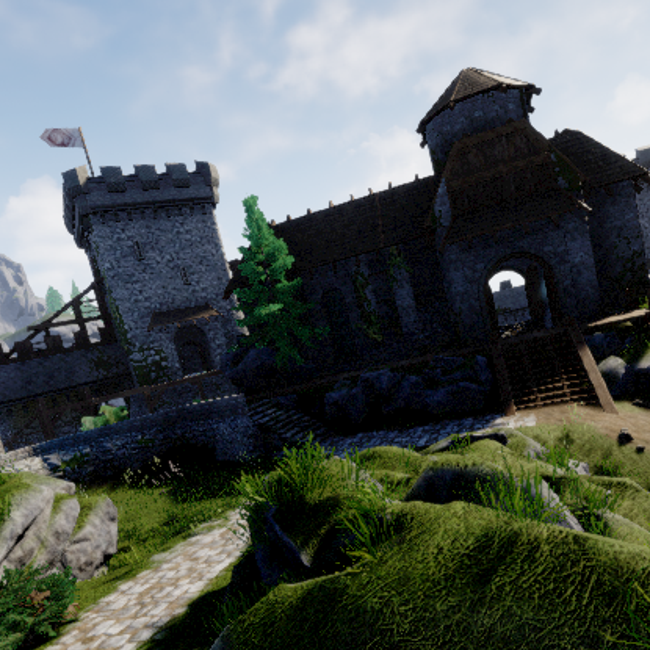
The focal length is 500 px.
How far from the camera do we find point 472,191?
75.9 ft

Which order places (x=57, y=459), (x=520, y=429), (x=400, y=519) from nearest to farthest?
(x=400, y=519), (x=520, y=429), (x=57, y=459)

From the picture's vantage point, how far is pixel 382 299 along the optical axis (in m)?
27.5

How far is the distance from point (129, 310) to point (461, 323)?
2851 centimetres

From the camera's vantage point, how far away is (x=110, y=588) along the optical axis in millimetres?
9056

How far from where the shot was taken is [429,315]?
2665 cm

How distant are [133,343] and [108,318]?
4.63 m

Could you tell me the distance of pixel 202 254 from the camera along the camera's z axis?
147 ft

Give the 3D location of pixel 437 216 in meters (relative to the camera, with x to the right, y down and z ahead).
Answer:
(5.21, -4.80, 23.54)

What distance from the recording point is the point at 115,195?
137 ft

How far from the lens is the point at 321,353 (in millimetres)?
28704

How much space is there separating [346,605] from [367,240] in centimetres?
2434

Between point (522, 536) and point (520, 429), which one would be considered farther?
point (520, 429)

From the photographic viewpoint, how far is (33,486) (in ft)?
34.1

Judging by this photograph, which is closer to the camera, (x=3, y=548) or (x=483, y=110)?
(x=3, y=548)

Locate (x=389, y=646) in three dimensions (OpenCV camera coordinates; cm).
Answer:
(52, 262, 376)

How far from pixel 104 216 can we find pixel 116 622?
39064mm

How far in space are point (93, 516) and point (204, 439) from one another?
920 cm

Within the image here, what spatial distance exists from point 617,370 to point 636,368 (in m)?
0.63

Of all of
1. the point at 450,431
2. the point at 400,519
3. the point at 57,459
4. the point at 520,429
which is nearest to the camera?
the point at 400,519

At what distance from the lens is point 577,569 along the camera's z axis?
3.66 meters

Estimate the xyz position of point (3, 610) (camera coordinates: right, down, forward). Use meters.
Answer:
(-4.73, 4.22, 7.14)

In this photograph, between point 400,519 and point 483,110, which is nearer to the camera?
point 400,519
